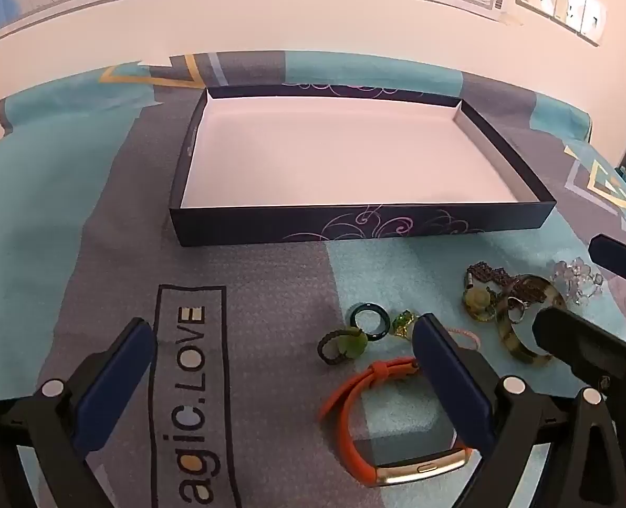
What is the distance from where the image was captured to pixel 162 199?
0.214m

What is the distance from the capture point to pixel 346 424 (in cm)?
13.2

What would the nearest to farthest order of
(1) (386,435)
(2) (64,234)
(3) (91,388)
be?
(3) (91,388) < (1) (386,435) < (2) (64,234)

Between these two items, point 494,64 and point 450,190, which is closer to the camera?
point 450,190

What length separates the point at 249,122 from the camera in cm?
28.9

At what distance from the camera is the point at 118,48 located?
29.3 centimetres

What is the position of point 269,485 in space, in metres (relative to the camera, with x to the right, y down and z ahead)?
(-0.016, 0.102, 0.114)

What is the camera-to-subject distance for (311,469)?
0.396 feet

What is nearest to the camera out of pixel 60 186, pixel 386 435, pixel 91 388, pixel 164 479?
pixel 91 388

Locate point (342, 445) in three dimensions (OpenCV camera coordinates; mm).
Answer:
(15, 86, 126)

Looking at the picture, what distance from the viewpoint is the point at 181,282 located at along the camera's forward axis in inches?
6.87

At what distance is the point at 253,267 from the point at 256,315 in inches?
1.24

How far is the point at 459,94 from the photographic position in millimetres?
392

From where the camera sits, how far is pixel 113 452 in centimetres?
10.8

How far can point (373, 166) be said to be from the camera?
26.2cm

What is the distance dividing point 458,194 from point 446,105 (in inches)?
5.96

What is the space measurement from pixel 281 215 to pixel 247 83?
25.6 centimetres

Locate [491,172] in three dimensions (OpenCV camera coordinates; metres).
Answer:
(0.182, -0.077, 0.283)

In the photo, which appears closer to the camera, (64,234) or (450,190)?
(64,234)

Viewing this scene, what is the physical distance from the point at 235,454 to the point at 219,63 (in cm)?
38.4

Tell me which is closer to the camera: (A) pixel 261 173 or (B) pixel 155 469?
(B) pixel 155 469

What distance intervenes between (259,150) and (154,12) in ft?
0.805

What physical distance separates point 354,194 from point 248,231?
90mm
